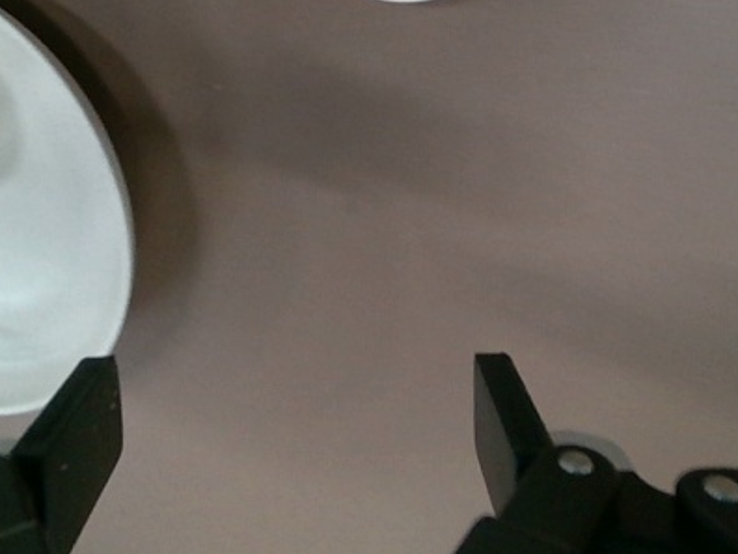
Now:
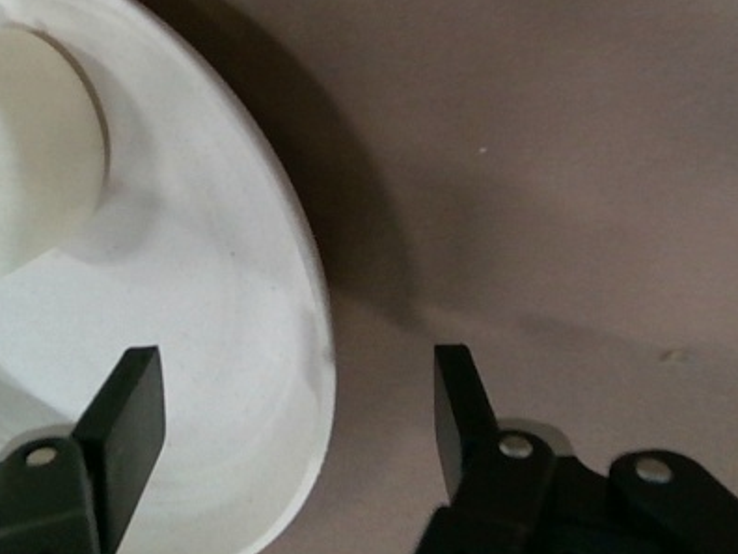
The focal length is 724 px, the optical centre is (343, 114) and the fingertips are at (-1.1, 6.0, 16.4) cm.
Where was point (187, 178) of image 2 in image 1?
[37, 119]
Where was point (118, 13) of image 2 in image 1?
out of view
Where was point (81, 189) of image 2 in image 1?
out of view
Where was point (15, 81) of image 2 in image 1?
out of view
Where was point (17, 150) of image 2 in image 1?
out of view
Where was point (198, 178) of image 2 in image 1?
[45, 119]
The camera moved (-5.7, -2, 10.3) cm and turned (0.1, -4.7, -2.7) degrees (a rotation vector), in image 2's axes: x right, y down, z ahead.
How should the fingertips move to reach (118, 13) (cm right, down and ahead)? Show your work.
Match in image 1: out of view, so can't triangulate
Depth by eye ≈ 17.6 cm
Right of the camera = (x − centre x) × depth / focal length = (118 − 343) × 17.6 / 724 = -5.5 cm
Down from the camera = (y − centre y) × depth / focal length = (13 − 114) × 17.6 / 724 = -2.5 cm
Offset = (right, down, depth) − fingertips = (-5.5, -2.5, 17.6) − (-1.1, 6.0, 16.4) = (-4.4, -8.5, 1.2) cm
Between the fingers? no
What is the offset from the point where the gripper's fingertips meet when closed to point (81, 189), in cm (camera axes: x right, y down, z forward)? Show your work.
Match in image 1: out of view, so can't triangulate
Depth by eye ≈ 19.8 cm
Right of the camera = (x − centre x) × depth / focal length = (81 − 343) × 19.8 / 724 = -7.2 cm
Down from the camera = (y − centre y) × depth / focal length = (189 − 114) × 19.8 / 724 = 2.1 cm
Offset = (right, down, depth) − fingertips = (-7.2, 2.1, 19.8) − (-1.1, 6.0, 16.4) = (-6.1, -3.9, 3.4) cm
Between the fingers? no
